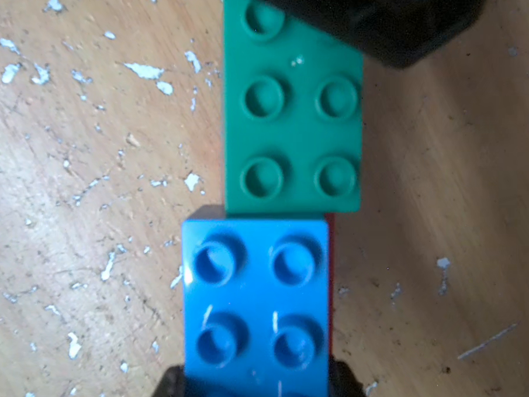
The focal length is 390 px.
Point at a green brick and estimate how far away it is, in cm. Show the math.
Location: (293, 72)
Edge pixels: (224, 101), (360, 101)
Apparent size = 360 - 224 = 136 px
True size ≈ 2.8 cm
Depth = focal length * true size / apparent size = 390 * 2.8 / 136 = 8.0 cm
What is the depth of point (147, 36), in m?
0.157
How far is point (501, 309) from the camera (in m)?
0.177
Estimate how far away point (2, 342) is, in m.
0.162
